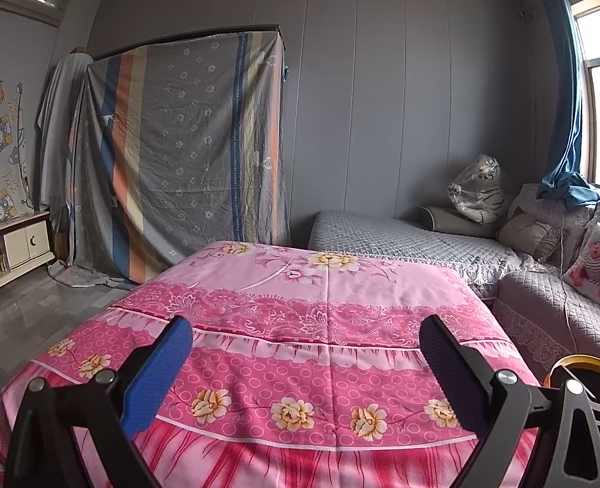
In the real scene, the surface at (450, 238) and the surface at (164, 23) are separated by 2.9 m, point to point.
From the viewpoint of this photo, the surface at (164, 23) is 1.7 m away.
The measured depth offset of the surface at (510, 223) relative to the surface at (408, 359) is 1.2 m.
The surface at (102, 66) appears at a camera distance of 1.3 m.
